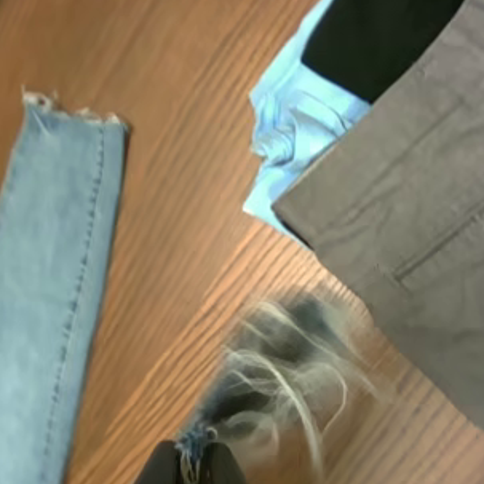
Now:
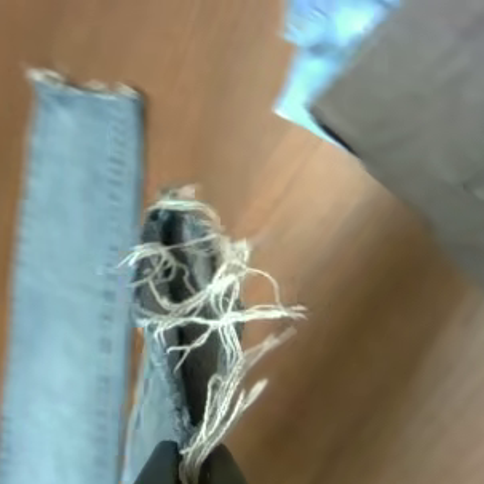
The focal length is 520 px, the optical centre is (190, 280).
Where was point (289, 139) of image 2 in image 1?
[252, 231]
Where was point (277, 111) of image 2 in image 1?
[244, 208]
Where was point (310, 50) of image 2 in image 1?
[276, 163]
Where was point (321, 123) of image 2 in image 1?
[282, 220]
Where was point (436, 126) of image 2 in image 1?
[374, 230]
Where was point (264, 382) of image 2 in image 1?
hidden
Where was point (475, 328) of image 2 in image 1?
[404, 395]
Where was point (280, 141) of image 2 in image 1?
[243, 232]
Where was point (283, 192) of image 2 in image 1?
[244, 275]
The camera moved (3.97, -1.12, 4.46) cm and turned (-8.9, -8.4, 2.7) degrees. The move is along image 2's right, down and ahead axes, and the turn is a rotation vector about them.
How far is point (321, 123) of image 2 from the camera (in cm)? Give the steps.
Match in image 1: (282, 220)
Lens distortion: small
With the camera's turn undone = (282, 220) rotated by (8.9, 8.4, -2.7) degrees = (363, 125)
Shift in x = 363 - 321 = 42 px
Pixels from centre = 363 - 190 = 173 px
Depth = (focal length * move right - pixels from centre * move ahead) / shift = (520 * 3.97 - 173 * 4.46) / 42 = (2064.4 - 771.58) / 42 = 1292.82 / 42 = 30.8 cm
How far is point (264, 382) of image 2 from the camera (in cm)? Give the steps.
Match in image 1: hidden, so can't triangulate
Depth by eye: about 40.1 cm
